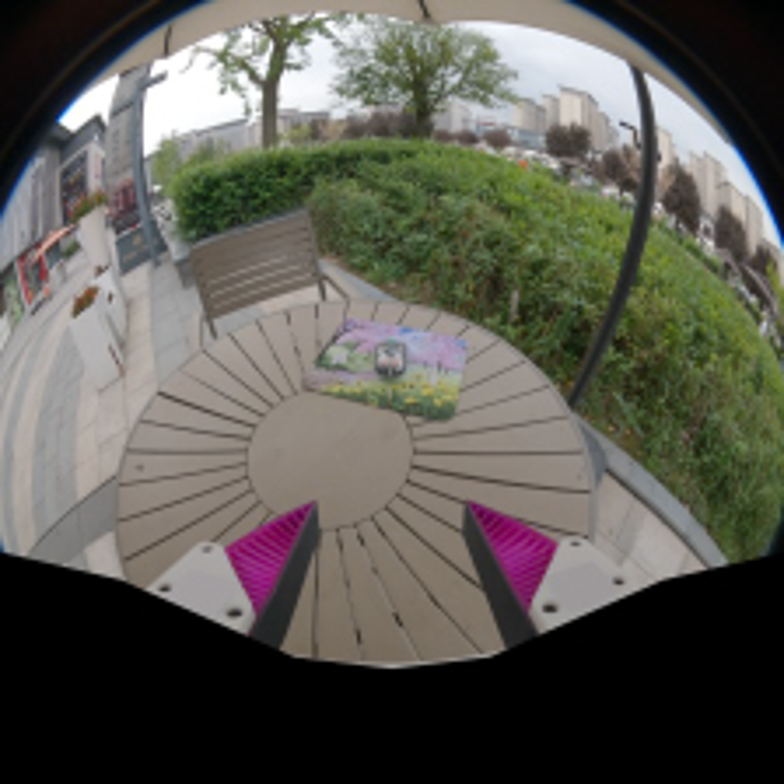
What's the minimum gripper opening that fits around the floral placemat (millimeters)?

267 mm

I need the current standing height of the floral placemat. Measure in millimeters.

27 mm

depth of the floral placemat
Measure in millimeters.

544 mm

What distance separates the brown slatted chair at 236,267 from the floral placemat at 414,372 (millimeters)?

869 mm

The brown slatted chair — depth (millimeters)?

971 mm

